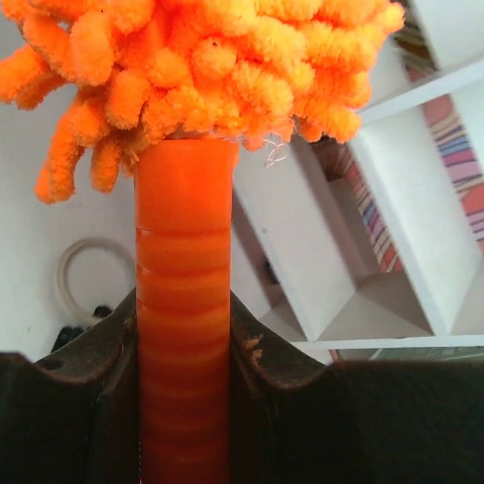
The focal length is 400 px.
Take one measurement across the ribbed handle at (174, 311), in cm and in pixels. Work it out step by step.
Physical size ≈ 2.2 cm
Endpoints: (138, 310), (229, 313)
Size in the image = √((229 − 138)² + (313 − 310)²) = 91 px
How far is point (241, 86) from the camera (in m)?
0.08
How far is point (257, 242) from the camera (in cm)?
57.5
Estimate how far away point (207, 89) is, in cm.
7.9
